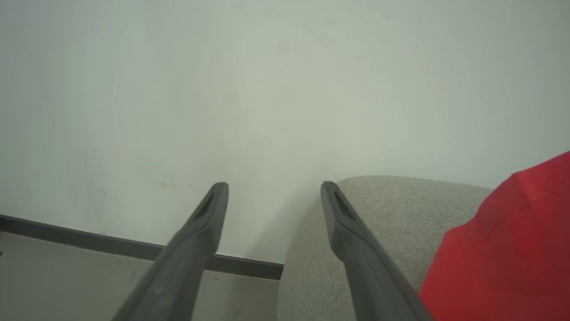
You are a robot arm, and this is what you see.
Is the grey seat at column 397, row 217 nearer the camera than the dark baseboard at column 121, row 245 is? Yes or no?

yes

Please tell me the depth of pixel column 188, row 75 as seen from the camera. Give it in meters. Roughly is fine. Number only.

0.33

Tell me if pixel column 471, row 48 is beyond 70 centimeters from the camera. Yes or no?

no

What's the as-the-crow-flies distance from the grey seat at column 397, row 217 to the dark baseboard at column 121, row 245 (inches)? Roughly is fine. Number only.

21

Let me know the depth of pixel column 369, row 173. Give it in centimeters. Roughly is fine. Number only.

37

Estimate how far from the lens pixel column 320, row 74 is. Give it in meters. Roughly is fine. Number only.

0.32

